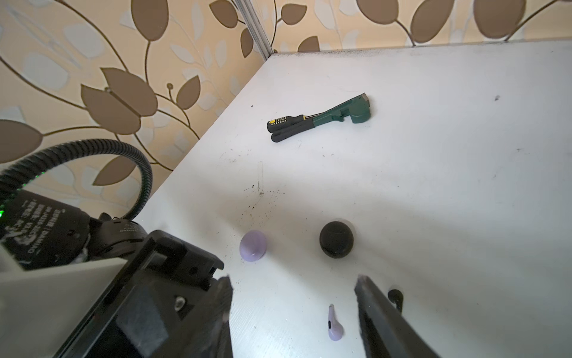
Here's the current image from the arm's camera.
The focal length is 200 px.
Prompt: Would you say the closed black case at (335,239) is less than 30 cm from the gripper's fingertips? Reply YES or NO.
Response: YES

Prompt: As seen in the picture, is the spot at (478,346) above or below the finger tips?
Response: below

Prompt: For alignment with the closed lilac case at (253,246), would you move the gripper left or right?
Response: left

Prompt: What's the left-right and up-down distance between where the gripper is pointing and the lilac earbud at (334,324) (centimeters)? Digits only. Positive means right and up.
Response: (5.2, -17.8)

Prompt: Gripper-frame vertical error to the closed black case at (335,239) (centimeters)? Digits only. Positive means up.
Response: -12.1

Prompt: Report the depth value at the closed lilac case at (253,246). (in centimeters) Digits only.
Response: 33.2

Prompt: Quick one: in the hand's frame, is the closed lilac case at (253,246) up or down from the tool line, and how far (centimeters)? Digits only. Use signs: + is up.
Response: -16.4

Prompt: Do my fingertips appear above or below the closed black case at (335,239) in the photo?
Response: below

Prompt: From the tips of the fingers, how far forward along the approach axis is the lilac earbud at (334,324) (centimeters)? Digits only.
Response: 7.9

